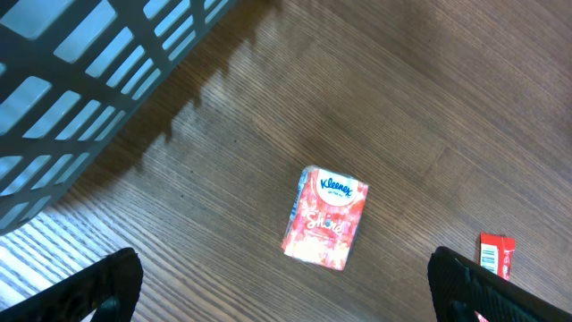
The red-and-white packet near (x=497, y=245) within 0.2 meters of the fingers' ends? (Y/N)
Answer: N
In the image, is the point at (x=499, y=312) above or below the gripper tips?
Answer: In the image, the point at (x=499, y=312) is below the gripper tips.
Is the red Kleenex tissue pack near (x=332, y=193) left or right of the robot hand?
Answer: Horizontally, the red Kleenex tissue pack near (x=332, y=193) is offset from the gripper to the right.
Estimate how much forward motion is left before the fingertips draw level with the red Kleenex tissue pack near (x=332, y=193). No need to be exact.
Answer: Looking down the gripper's axis, the fingertips are behind the red Kleenex tissue pack near (x=332, y=193) by 13 centimeters.
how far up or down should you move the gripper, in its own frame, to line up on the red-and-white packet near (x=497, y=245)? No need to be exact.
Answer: The up/down offset of the red-and-white packet near (x=497, y=245) from the tool axis, in the gripper's frame, is 13 centimeters down.
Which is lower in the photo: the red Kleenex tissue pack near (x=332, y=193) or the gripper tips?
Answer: The gripper tips are lower in the photo.
